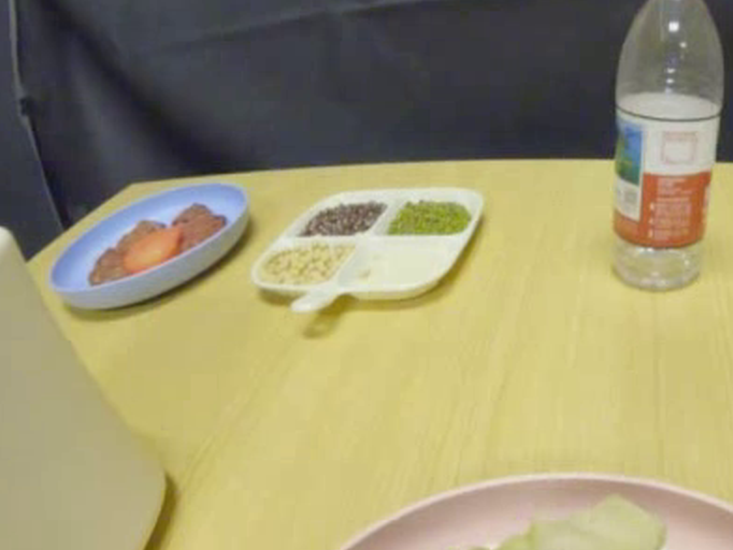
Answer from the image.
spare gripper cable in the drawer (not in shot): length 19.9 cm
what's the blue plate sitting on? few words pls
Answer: the wooden table
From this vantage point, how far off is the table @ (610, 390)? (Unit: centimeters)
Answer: It's roughly 29.1 cm from the lens.
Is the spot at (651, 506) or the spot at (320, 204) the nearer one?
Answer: I'd say the spot at (651, 506).
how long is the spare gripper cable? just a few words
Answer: 19.9 cm
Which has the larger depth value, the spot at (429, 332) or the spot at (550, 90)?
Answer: Looks like the spot at (550, 90).
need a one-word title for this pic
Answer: Tabletop
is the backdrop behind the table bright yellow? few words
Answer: no, it's dark
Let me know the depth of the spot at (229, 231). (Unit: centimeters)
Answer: I'd say 51.6 cm.
